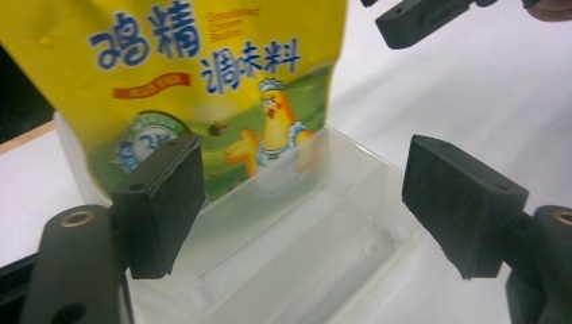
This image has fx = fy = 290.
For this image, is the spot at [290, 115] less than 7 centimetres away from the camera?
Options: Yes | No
No
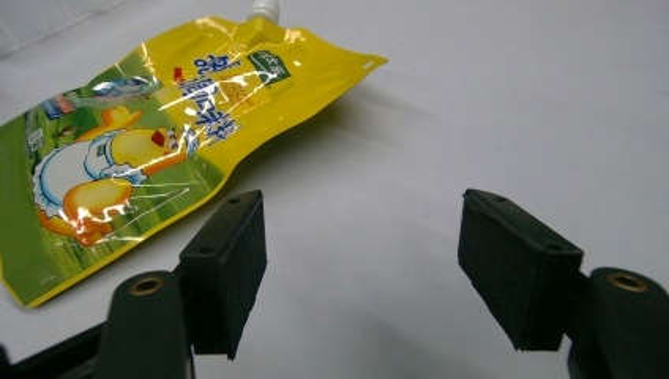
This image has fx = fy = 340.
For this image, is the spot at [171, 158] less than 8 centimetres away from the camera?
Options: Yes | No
No
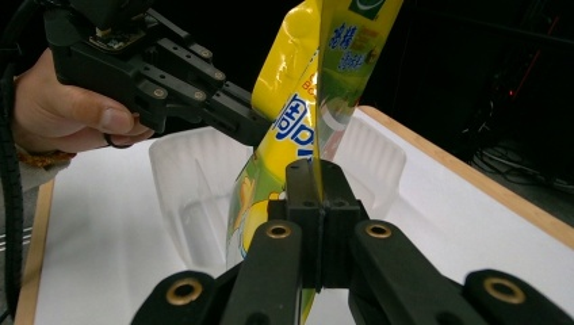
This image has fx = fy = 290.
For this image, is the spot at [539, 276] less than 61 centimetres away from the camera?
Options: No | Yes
Yes
